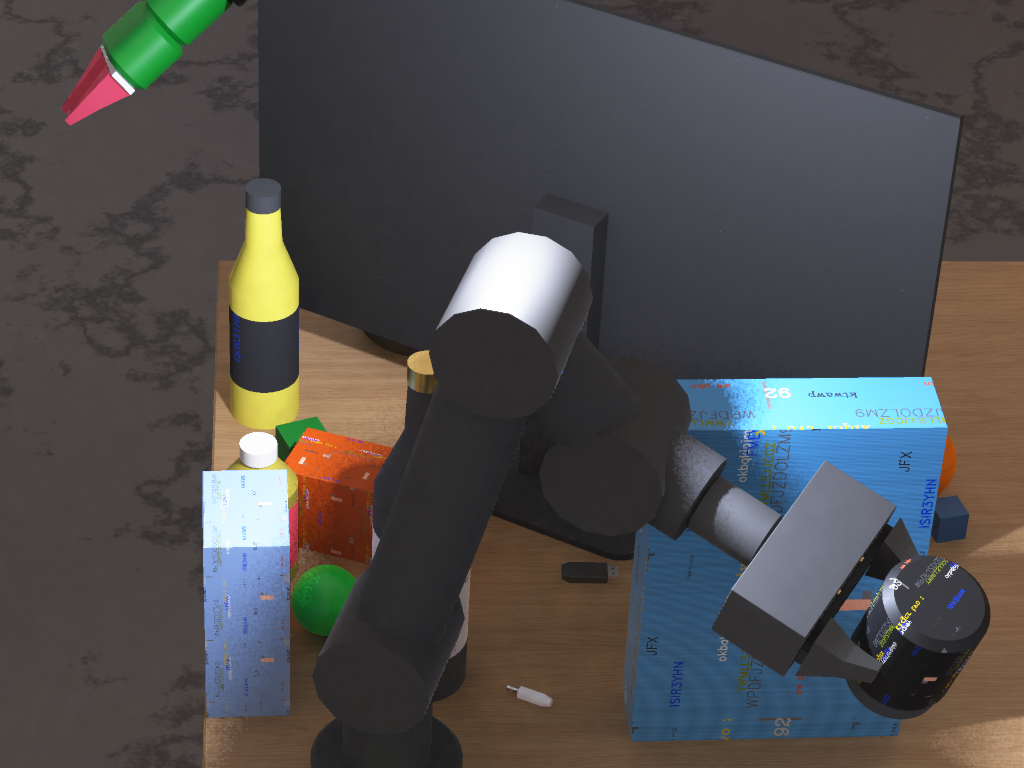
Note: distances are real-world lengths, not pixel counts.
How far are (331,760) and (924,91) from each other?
301.5cm

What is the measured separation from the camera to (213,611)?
222.8cm

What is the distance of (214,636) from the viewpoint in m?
2.242

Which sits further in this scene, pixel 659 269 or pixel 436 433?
pixel 659 269

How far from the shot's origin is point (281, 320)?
99.59 inches

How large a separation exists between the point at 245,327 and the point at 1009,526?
26.52 inches

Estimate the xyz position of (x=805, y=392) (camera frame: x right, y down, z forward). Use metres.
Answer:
(0.214, 0.006, 2.156)

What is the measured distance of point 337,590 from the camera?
2.342 meters

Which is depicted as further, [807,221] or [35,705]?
[35,705]

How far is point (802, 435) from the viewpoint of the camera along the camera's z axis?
2.125 m

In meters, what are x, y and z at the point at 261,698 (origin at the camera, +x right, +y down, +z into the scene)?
(-0.193, 0.242, 2.284)

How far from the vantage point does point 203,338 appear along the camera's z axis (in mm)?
4332

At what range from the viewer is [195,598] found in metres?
3.860

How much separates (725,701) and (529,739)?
15.4 cm

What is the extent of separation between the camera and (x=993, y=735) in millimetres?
2314

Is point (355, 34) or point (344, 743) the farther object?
point (355, 34)

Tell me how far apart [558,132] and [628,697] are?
0.452 metres
